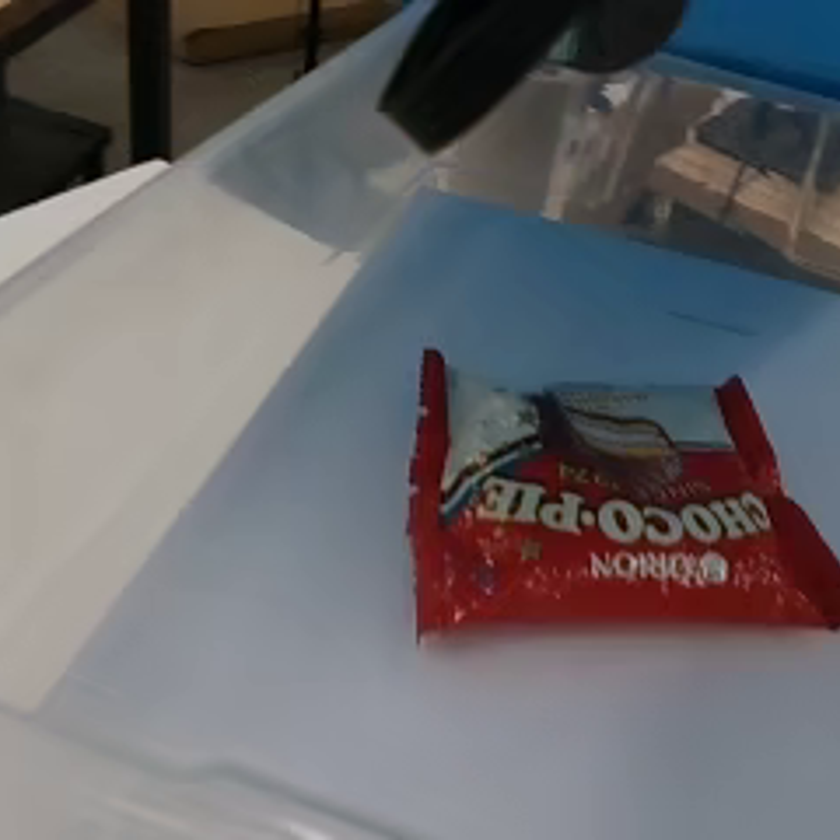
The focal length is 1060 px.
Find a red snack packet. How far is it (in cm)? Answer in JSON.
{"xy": [575, 502], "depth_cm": 26.9}
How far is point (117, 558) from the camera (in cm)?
25.7
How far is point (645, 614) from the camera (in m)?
0.260
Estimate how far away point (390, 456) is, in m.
0.305
